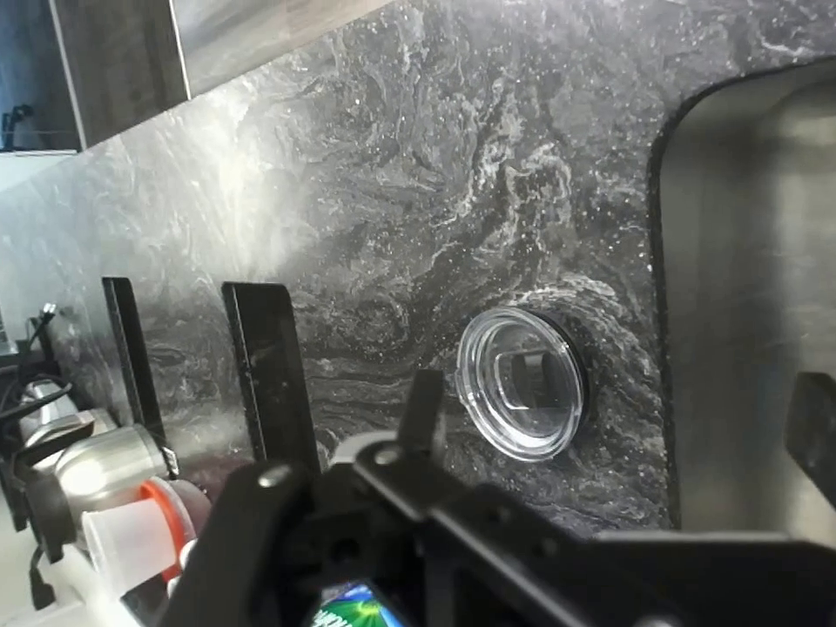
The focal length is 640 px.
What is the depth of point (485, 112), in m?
0.345
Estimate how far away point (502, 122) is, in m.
0.339
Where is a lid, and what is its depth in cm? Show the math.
Position in the image: (521, 375)
Edge pixels: (482, 314), (561, 450)
Size in the image = sqrt((561 - 482)^2 + (450 - 314)^2) = 157 px
Real size: about 9.4 cm
Distance = focal length * real size / size in the image = 640 * 9.4 / 157 = 38.3 cm
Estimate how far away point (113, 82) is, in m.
2.956
